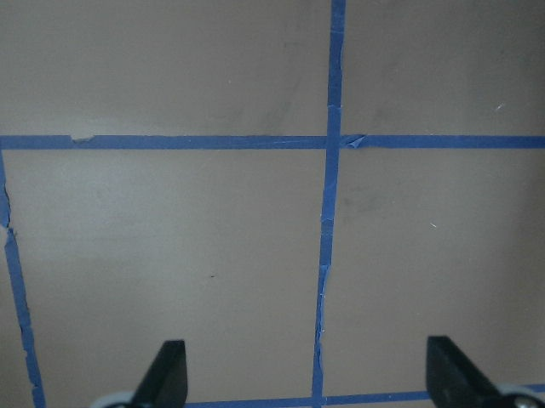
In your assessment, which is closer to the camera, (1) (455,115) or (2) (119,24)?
(2) (119,24)

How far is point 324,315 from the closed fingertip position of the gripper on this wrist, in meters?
0.182

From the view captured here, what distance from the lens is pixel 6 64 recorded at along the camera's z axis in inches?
10.28

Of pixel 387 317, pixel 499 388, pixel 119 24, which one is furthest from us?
pixel 499 388

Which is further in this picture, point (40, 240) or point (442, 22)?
point (40, 240)

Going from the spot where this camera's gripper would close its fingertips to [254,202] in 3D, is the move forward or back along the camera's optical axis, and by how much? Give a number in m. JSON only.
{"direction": "forward", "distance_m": 0.142}

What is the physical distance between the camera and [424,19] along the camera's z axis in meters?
0.275

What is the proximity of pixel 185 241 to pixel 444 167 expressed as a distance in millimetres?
210

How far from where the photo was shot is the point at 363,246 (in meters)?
0.320

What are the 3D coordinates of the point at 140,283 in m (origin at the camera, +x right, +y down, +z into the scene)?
(-0.105, 0.062, 0.313)

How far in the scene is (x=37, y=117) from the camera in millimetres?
272

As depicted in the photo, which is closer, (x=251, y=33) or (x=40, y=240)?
(x=251, y=33)

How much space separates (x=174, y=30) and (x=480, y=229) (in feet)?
0.920

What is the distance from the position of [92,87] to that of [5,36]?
0.200 feet

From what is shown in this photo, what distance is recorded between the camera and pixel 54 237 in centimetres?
29.7

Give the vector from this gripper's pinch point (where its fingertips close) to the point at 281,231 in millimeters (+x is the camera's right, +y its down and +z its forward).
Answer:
(-6, -37, 150)

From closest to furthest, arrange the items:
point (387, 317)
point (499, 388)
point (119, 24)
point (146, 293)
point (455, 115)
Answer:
point (119, 24)
point (455, 115)
point (146, 293)
point (387, 317)
point (499, 388)

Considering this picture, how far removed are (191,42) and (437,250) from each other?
249mm

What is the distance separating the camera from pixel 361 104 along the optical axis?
288mm

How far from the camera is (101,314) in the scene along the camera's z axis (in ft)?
1.045

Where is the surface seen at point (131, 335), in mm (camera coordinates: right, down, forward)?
(-117, 107, 326)

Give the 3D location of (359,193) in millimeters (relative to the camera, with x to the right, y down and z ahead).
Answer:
(67, -9, 307)

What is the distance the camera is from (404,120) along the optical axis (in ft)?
0.964

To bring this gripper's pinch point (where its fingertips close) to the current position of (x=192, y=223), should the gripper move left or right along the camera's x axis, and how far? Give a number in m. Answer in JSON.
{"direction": "left", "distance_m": 0.074}

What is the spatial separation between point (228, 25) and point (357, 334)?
0.878 feet

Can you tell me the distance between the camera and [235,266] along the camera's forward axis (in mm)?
316

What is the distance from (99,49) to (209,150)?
0.321 ft
